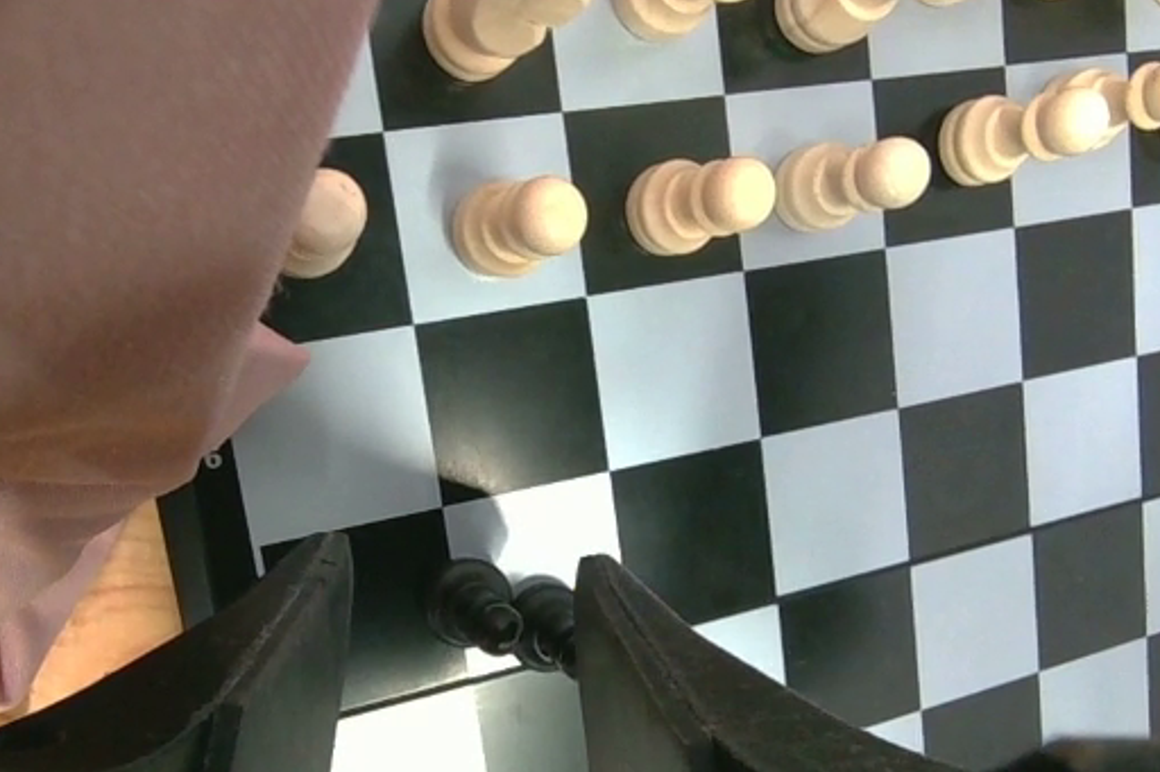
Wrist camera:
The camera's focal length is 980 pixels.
Q1. Ranking the black pawn at (x=470, y=596) and the board at (x=957, y=435) by distance from the camera, which comes out farther?
A1. board

Q2. What's the grasp width for the black pawn at (x=470, y=596)? [inches] Leave out the unit.
A2. 0.6

